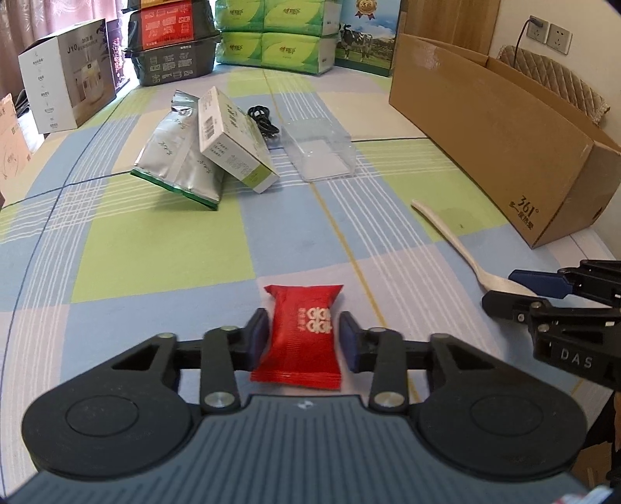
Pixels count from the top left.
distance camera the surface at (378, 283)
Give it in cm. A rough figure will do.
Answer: The depth is 20 cm.
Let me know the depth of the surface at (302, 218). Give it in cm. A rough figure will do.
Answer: The camera is 24 cm from the surface at (302, 218).
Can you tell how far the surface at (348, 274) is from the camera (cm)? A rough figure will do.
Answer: Somewhere near 20 cm.
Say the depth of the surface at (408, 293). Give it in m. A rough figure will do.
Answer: The surface at (408, 293) sits about 0.19 m away.
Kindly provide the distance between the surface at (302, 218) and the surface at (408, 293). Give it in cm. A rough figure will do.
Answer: Roughly 10 cm in a straight line.
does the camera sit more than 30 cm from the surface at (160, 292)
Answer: nope
